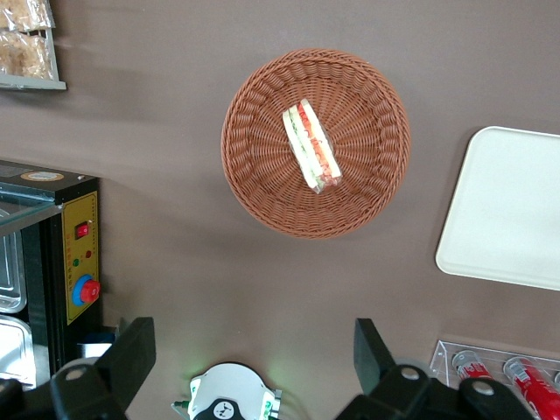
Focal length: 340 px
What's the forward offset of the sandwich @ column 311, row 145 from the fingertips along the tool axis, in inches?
around 13.5 inches
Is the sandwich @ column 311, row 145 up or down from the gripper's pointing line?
up
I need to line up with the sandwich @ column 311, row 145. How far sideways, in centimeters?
right: 5.5 centimeters
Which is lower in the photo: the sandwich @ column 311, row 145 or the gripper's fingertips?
the gripper's fingertips
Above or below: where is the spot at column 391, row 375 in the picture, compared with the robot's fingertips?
below
